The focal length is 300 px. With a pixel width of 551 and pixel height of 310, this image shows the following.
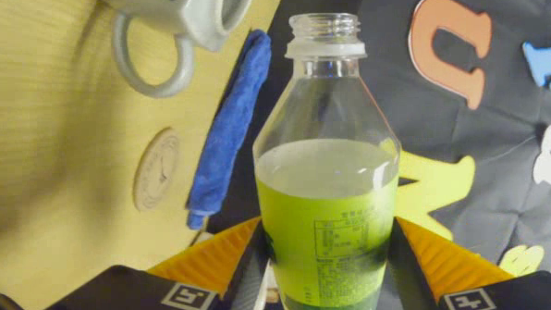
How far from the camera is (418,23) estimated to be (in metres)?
0.641

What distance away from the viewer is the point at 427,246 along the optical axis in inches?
4.32

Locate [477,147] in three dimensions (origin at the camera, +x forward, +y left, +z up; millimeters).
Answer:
(705, -567, -4)

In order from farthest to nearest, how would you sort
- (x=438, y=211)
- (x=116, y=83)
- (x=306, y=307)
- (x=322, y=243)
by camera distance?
(x=438, y=211)
(x=116, y=83)
(x=306, y=307)
(x=322, y=243)

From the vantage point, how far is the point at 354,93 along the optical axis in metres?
0.111

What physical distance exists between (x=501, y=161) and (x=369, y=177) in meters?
0.894

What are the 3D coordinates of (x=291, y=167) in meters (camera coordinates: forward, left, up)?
(0.112, -0.006, -0.005)

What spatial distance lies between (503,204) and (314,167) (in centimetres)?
95.9

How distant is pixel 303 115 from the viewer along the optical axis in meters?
0.113

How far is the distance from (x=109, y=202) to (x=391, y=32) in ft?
2.364

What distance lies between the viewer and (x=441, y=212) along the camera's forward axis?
70.7 centimetres

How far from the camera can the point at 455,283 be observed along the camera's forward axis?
0.081 meters

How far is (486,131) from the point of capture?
70.5 cm

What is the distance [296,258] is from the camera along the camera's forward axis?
0.411ft

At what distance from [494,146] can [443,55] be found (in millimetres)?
357

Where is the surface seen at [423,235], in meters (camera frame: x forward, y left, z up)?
(0.119, -0.064, -0.045)

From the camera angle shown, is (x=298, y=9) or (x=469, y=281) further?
(x=298, y=9)

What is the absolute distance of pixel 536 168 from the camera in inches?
29.42

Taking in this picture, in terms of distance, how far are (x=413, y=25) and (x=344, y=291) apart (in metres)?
0.762

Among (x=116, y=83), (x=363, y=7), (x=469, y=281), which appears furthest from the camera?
(x=363, y=7)

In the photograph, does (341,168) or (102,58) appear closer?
(341,168)

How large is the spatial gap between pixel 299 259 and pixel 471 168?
79.1cm
